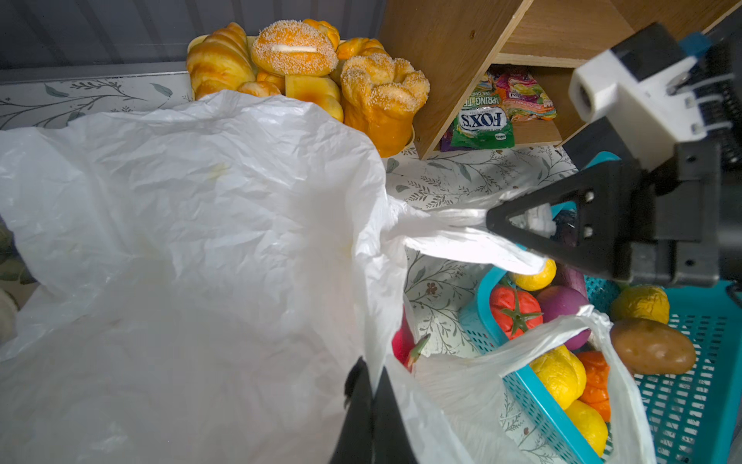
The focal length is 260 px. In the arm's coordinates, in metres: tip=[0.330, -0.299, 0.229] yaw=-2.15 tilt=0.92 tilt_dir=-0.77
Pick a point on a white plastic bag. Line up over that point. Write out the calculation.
White plastic bag: at (215, 173)
Going straight down, the gripper lands at: (320, 369)
Offset right in the image: about -0.095 m
Offset up in the image: about 0.121 m
Image right, in the arm's axes = (cos(yaw), sin(yaw)) = (cos(-2.15), sin(-2.15)) = (-0.547, -0.837)
Image up, in the arm's axes = (-sin(yaw), cos(yaw)) = (0.837, -0.547)
Move = offset right * image right + offset up * image up = -0.095 * (-0.547, -0.837) + 0.121 * (0.837, -0.547) = (0.153, 0.013) m
Goal = tip + move = (0.330, -0.299) + (0.153, 0.013) = (0.483, -0.286) m
Length of the move = sqrt(0.153^2 + 0.013^2) = 0.154 m
Lined up already (within 0.02 m)? 0.154 >= 0.02, so no
